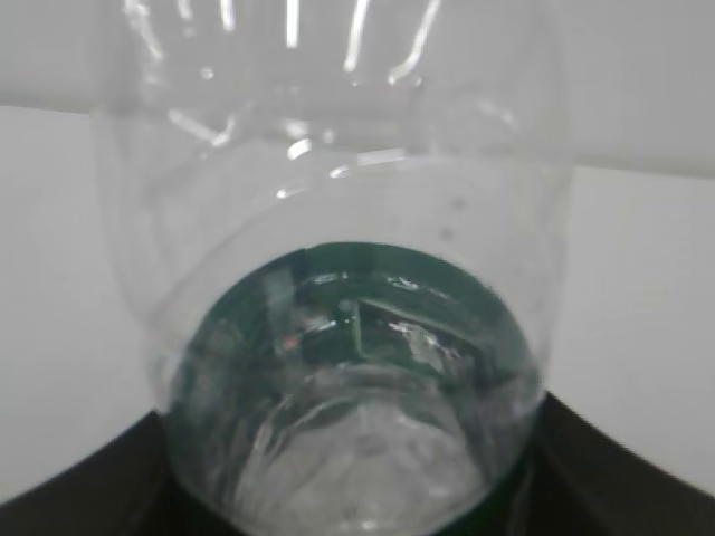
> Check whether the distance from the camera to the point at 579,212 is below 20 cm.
Nope
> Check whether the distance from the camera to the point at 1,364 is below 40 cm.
Yep
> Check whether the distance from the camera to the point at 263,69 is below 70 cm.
Yep
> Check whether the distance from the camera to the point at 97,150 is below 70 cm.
Yep
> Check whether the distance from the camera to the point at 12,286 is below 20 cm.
Nope
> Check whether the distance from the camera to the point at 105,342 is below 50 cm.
Yep
